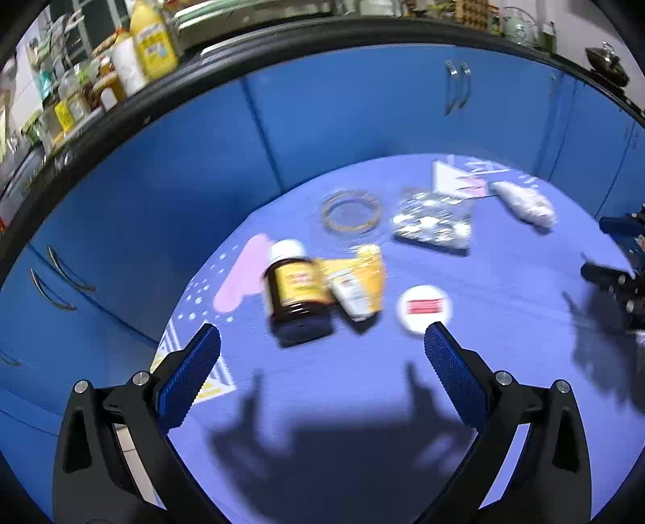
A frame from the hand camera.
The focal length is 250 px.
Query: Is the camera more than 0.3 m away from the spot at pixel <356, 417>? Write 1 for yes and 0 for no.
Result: 0
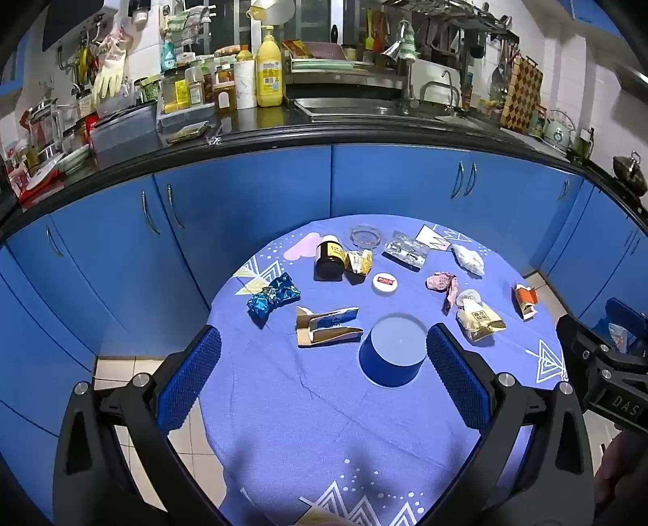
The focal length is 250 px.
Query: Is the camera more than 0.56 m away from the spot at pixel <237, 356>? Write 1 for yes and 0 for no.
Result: 0
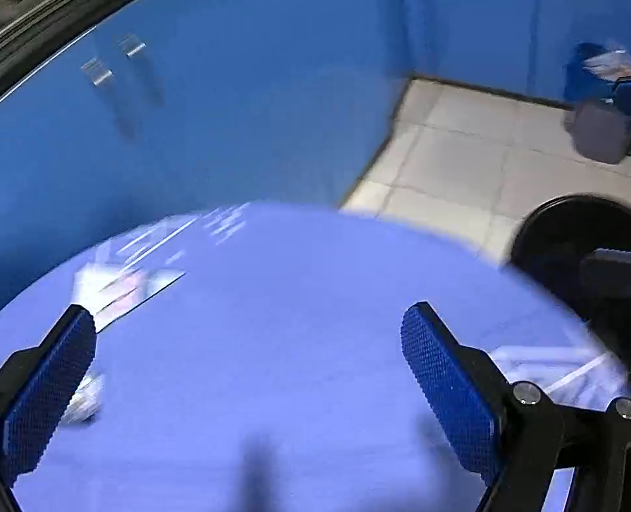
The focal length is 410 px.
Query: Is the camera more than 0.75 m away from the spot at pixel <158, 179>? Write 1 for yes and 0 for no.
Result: 0
